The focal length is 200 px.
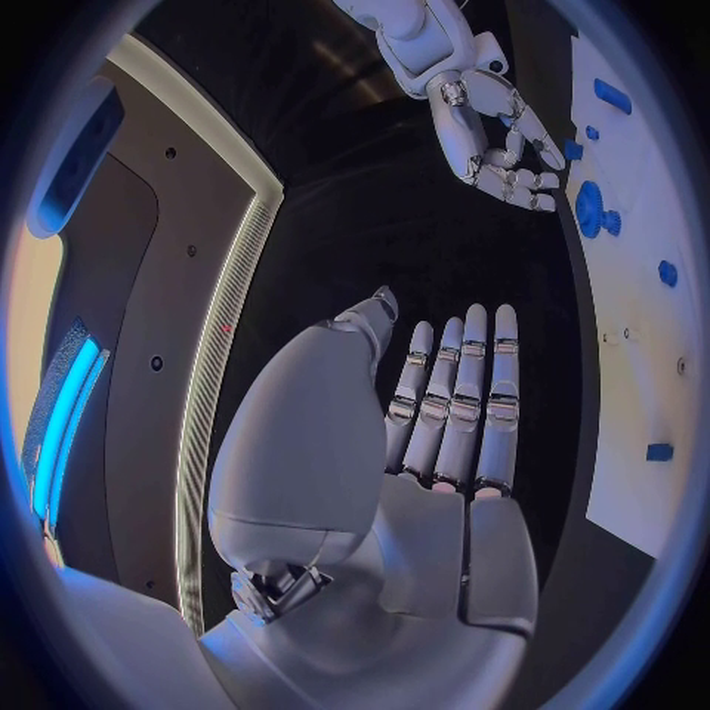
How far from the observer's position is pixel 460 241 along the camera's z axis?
0.637 meters

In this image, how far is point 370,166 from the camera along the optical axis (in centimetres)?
100.5

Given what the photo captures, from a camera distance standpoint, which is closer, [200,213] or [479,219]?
[479,219]

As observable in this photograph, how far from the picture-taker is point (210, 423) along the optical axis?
1077 mm

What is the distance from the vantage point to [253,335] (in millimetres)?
1107

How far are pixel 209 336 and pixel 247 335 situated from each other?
0.897 ft

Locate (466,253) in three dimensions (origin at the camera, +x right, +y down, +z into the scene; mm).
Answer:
(389, -290, 615)

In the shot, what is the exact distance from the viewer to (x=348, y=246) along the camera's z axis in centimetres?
89.9

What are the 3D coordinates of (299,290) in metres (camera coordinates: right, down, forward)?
(-0.301, -0.267, 0.989)

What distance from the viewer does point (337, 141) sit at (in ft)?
3.547

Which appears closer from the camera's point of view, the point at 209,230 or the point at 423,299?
the point at 423,299

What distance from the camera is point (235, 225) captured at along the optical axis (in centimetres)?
116.6

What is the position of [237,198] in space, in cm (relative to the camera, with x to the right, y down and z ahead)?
(-88.8, -92.5, 114.7)

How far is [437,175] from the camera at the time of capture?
75.9cm

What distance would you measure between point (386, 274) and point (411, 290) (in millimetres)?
126

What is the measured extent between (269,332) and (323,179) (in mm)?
957

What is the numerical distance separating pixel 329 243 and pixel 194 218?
0.939 meters

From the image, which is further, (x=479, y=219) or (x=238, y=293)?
(x=238, y=293)

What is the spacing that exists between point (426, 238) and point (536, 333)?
482 millimetres

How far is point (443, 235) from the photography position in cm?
67.5

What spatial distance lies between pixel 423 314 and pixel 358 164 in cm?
99.9
